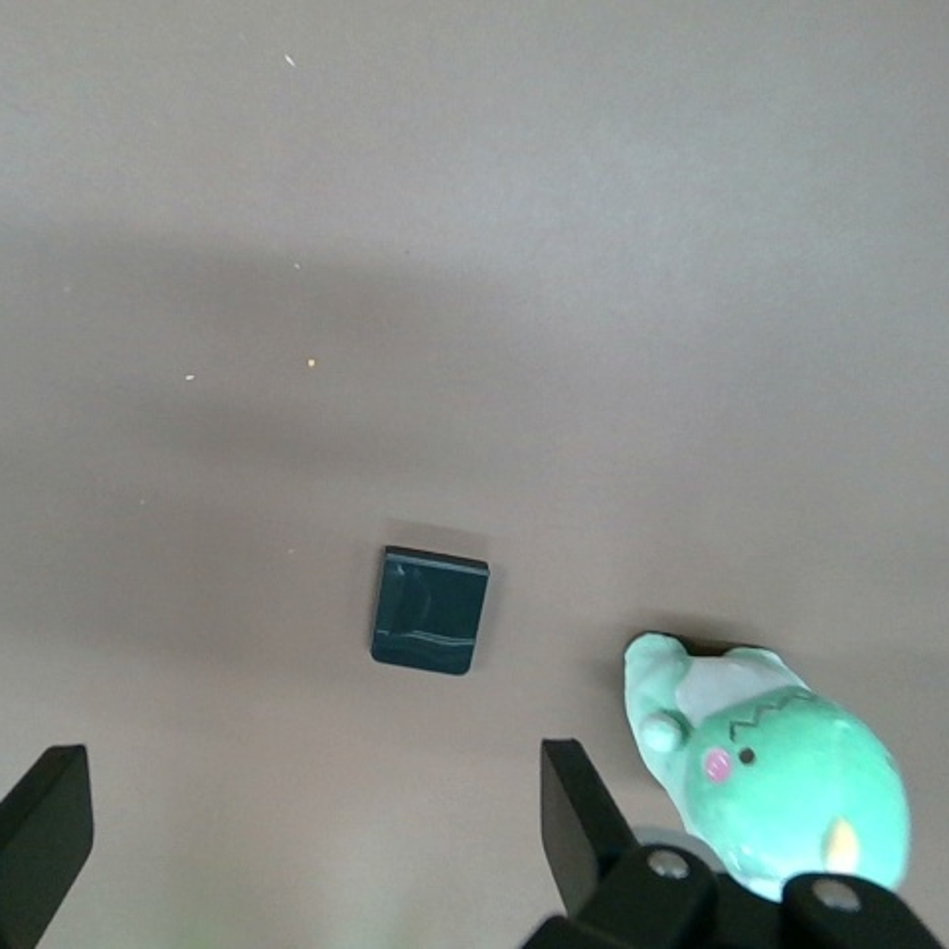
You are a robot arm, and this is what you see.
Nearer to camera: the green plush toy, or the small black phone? the green plush toy
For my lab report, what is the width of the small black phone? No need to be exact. 0.07 meters
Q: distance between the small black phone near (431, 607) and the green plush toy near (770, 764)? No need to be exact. 0.22 meters
